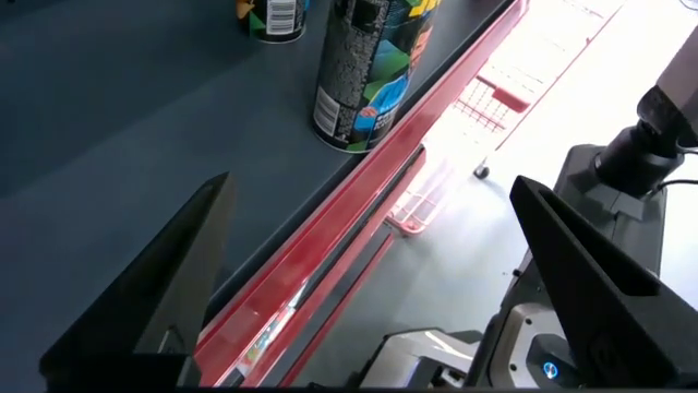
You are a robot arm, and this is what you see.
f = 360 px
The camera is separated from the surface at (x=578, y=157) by 0.574 metres.
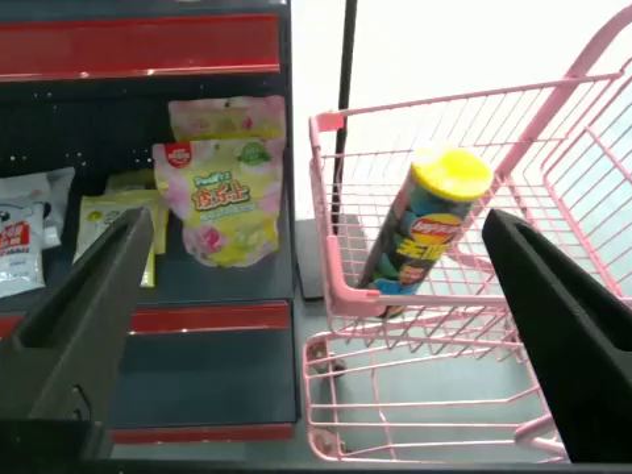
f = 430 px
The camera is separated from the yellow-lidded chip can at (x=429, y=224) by 0.390 metres.
